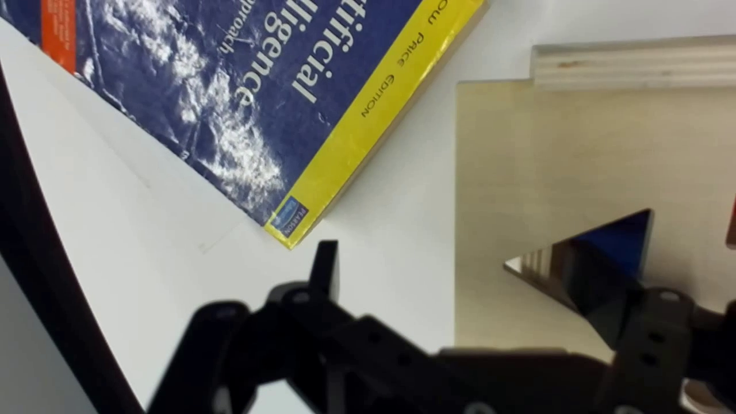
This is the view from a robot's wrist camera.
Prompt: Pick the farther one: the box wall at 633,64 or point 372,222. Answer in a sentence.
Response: Point 372,222, it's more distant.

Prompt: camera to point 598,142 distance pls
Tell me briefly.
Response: Looks like 14.7 centimeters.

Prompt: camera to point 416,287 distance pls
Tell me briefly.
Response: Roughly 31.0 centimeters.

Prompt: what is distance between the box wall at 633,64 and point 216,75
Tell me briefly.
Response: Approximately 21.8 centimeters.

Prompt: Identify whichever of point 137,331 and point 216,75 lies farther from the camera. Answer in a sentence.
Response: Point 137,331 sits farther back.

